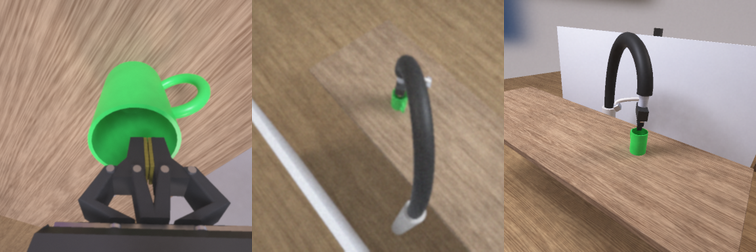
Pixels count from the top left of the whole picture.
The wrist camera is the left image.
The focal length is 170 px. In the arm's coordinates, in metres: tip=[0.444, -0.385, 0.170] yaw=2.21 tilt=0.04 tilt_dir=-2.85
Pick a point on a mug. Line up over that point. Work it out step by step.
Mug: pixel (139, 122)
Going straight down, the gripper lands at: (140, 88)
Gap right in the picture ≈ -0.001 m
Gap up in the picture ≈ -0.035 m
Picture right, in the arm's axes = (cos(yaw), sin(yaw)) = (cos(2.21), sin(2.21)) = (-0.597, 0.803)
Picture up, in the arm's axes = (-sin(yaw), cos(yaw)) = (-0.803, -0.597)
Move = gap right * picture right + gap up * picture up = -0.001 * (-0.597, 0.803) + (-0.035) * (-0.803, -0.597) = (0.029, 0.020) m
Target = tip + move = (0.444, -0.385) + (0.029, 0.020) = (0.473, -0.365) m
Length of the move = sqrt(0.029^2 + 0.020^2) = 0.035 m
Lined up before moving (within 0.02 m)? 0.035 >= 0.02, so no
